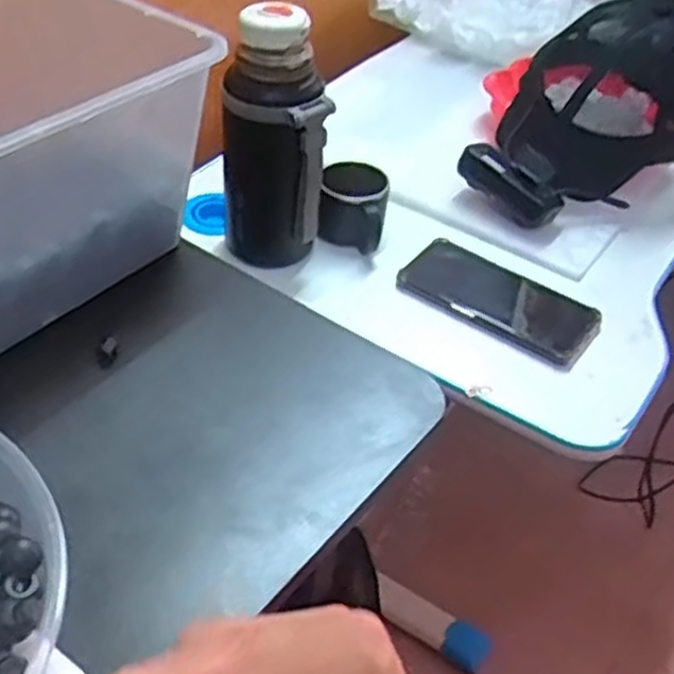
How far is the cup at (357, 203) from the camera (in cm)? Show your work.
Edge pixels: (362, 163), (362, 255)
True size ≈ 8.3 cm
Size in pixels = 255 - 163 = 92 px
Focal length ≈ 820 px
Distance from the camera = focal length · true size / size in pixels = 820 · 8.3 / 92 = 74.0 cm
